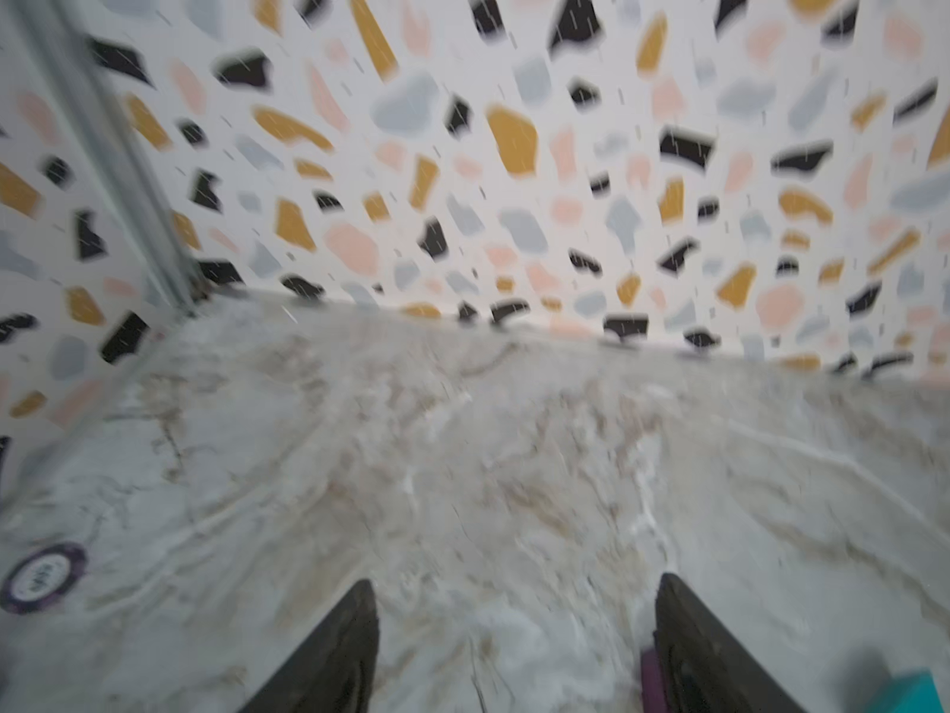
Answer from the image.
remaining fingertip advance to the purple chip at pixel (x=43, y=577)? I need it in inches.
4.4 inches
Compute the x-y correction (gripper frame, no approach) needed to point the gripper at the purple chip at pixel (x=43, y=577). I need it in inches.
Left by 12.1 inches; down by 5.6 inches
